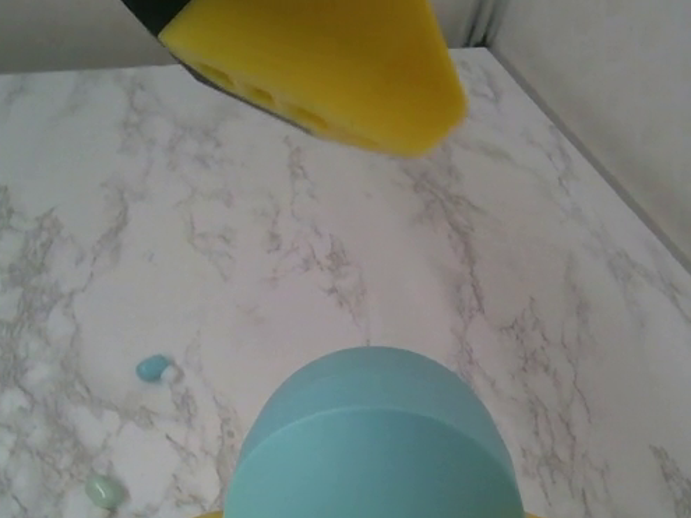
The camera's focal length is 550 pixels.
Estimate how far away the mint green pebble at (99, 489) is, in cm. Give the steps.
Physical size ≈ 2.5 cm
Endpoints: (85, 482), (121, 501)
Size in the image = √((121 - 85)² + (501 - 482)²) = 41 px
Distance = focal length × physical size / size in the image = 550 × 2.5 / 41 = 33.5 cm
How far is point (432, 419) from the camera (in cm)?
6.6
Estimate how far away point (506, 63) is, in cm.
74.1
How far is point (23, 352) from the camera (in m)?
0.376
